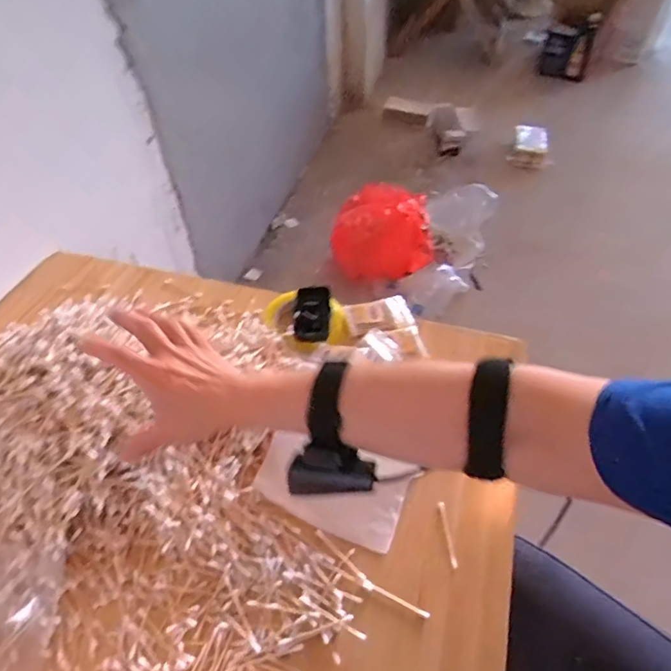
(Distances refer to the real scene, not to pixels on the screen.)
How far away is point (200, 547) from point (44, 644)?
0.531ft

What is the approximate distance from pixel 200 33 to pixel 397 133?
2.243ft

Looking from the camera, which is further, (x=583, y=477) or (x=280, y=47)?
(x=280, y=47)

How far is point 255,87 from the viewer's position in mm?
1679

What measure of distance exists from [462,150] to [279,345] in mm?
1417

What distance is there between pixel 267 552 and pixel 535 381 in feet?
1.153

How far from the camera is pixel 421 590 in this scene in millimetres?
506

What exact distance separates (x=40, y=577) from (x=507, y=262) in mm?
1439

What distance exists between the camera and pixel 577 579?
52.4 cm

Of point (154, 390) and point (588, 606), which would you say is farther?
point (588, 606)

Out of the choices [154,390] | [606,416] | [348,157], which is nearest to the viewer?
[606,416]

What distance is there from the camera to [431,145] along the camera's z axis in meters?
1.807

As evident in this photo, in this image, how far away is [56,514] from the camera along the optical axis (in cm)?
48.6

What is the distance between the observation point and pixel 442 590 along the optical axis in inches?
19.91

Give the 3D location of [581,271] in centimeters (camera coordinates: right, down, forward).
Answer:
(77.2, -19.8, 156.9)

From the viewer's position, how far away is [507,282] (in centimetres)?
160.0

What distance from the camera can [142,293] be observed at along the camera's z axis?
81.1 cm

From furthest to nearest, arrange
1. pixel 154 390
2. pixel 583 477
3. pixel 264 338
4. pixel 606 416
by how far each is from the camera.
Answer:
pixel 264 338 > pixel 154 390 > pixel 583 477 > pixel 606 416

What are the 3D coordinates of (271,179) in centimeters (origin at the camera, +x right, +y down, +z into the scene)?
(-22.9, -55.4, 183.7)

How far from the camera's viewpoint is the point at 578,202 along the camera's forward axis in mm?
1429

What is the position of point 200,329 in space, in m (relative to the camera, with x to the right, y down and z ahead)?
(-0.197, -0.007, 0.743)

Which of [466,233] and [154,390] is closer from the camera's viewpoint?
[154,390]

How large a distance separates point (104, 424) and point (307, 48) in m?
1.665
